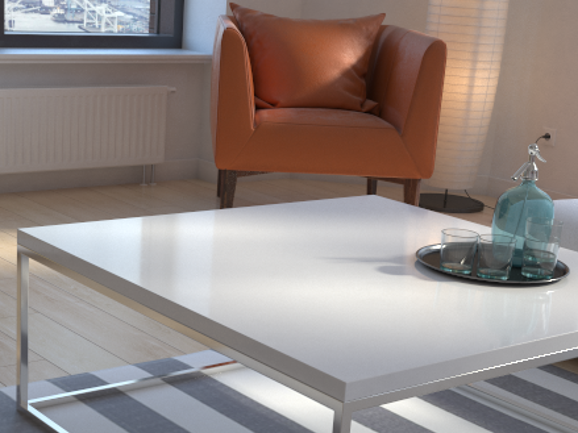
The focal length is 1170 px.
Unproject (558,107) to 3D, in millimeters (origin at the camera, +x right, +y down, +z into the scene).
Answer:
(1238, -496, 5492)

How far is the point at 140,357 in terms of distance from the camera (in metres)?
3.13

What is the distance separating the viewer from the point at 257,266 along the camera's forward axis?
2.41 meters

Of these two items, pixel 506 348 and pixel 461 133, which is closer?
pixel 506 348

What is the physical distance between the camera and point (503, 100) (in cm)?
574

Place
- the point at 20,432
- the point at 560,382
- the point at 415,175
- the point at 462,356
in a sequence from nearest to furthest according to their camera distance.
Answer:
1. the point at 462,356
2. the point at 20,432
3. the point at 560,382
4. the point at 415,175

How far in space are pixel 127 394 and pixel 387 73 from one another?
2.53m

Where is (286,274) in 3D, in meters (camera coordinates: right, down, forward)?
(-0.01, 0.12, 2.37)

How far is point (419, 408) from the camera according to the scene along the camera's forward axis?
288 cm

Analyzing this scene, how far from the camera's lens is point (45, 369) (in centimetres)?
298

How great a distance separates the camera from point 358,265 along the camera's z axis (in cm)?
248

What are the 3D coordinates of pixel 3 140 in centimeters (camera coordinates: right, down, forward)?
(-120, -32, 493)

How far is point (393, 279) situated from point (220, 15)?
2984mm

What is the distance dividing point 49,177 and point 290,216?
254 centimetres

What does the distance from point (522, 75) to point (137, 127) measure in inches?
72.0

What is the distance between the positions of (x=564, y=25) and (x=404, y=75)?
1134 mm

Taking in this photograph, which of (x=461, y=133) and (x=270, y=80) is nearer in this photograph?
(x=270, y=80)

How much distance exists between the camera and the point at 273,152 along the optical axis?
455 cm

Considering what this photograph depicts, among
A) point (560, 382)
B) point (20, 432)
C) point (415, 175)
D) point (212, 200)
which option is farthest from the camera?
point (212, 200)

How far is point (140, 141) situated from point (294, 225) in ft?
8.79

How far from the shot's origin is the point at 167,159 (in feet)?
18.4

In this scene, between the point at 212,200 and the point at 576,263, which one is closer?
the point at 576,263

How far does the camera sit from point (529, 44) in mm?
5595
